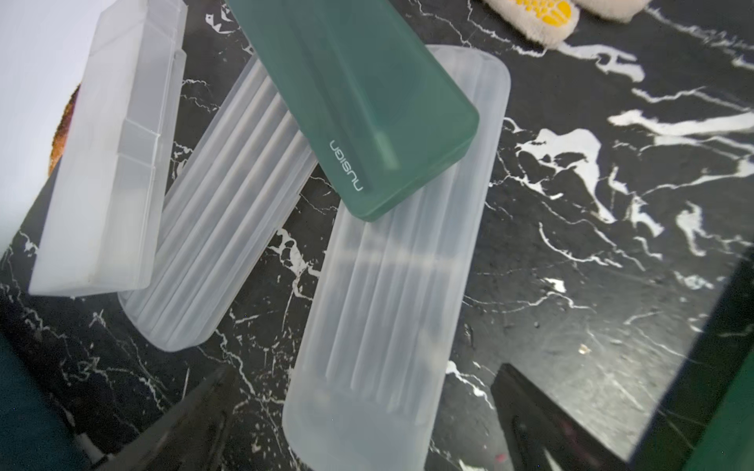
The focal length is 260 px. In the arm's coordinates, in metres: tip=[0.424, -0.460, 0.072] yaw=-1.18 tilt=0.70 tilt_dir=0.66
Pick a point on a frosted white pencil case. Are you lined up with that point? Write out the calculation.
Frosted white pencil case: at (388, 318)
Where the gripper would land if lowered straight down: (390, 347)
Error right in the image: about -0.001 m
Error up in the image: about 0.014 m
Image right, in the arm's axes = (cos(yaw), sin(yaw)) = (cos(-1.18), sin(-1.18)) = (0.381, -0.925)
Image up, in the arm's axes = (-sin(yaw), cos(yaw)) = (0.925, 0.381)
Move = error right * image right + error up * image up = -0.001 * (0.381, -0.925) + 0.014 * (0.925, 0.381) = (0.013, 0.006) m
New position = tip + move = (0.424, -0.460) + (0.013, 0.006) = (0.437, -0.454) m
Distance to move = sqrt(0.013^2 + 0.006^2) = 0.014 m
Lined up (within 0.02 m)? 0.014 < 0.02, so yes
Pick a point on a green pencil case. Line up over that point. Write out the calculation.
Green pencil case: at (358, 102)
Where the gripper would land if lowered straight down: (390, 347)
Error right in the image: about -0.005 m
Error up in the image: about 0.109 m
Image right, in the arm's axes = (cos(yaw), sin(yaw)) = (cos(-1.18), sin(-1.18)) = (0.381, -0.925)
Image up, in the arm's axes = (-sin(yaw), cos(yaw)) = (0.925, 0.381)
Move = error right * image right + error up * image up = -0.005 * (0.381, -0.925) + 0.109 * (0.925, 0.381) = (0.099, 0.046) m
New position = tip + move = (0.424, -0.460) + (0.099, 0.046) = (0.523, -0.414) m
Distance to move = sqrt(0.099^2 + 0.046^2) = 0.109 m
Lined up already (within 0.02 m)? 0.109 >= 0.02, so no
